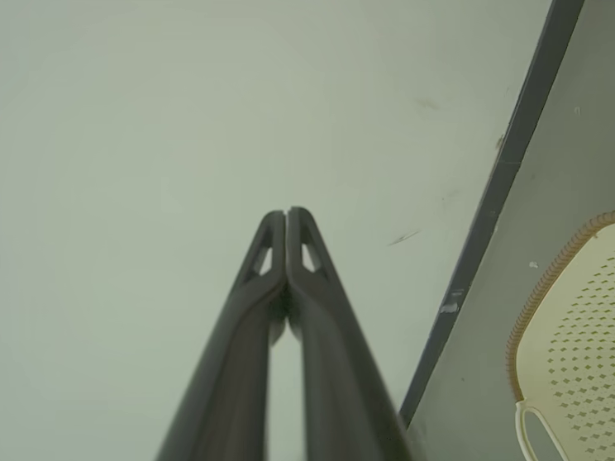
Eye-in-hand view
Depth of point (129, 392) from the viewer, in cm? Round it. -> Maybe 84 centimetres.
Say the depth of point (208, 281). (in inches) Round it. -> Around 28 inches.
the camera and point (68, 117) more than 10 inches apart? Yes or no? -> yes
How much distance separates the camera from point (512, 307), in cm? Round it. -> Roughly 73 centimetres from the viewpoint.
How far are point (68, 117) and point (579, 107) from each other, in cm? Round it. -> 66 centimetres or so.
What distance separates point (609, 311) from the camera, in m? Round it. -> Looks like 0.49 metres.
